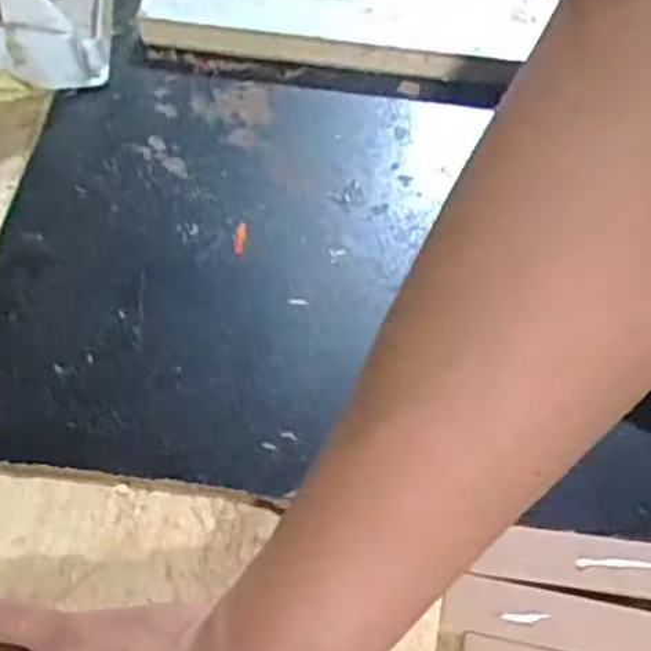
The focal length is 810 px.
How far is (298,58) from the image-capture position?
444 millimetres

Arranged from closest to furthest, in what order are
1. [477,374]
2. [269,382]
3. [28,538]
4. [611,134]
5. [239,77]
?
[611,134] → [477,374] → [28,538] → [269,382] → [239,77]

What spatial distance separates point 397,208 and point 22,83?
20.2 cm

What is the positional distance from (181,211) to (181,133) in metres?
0.055

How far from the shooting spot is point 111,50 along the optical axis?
43.3cm

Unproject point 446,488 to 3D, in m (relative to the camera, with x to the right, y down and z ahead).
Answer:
(0.029, 0.040, 0.196)

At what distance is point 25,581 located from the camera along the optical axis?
29.1cm

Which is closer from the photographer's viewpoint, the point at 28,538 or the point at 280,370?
the point at 28,538

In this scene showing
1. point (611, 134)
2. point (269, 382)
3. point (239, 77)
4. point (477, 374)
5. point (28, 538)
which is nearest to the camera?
point (611, 134)

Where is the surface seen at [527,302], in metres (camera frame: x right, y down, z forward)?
(0.043, -0.005, 0.175)

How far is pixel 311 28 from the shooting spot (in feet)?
1.462

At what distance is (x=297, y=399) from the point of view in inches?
13.11

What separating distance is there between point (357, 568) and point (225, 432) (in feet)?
0.429

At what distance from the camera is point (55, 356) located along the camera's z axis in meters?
0.342

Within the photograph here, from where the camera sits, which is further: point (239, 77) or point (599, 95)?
point (239, 77)

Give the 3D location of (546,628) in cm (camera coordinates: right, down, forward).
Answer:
(7.8, 10.7, 27.9)

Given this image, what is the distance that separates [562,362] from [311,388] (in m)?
0.168

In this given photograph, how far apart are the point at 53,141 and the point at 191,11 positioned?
4.02 inches

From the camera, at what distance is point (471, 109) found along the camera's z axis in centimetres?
42.9

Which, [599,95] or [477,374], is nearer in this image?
[599,95]

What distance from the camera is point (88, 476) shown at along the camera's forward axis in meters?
0.314

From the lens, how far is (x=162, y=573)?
0.293 meters

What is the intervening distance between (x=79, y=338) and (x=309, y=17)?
220mm
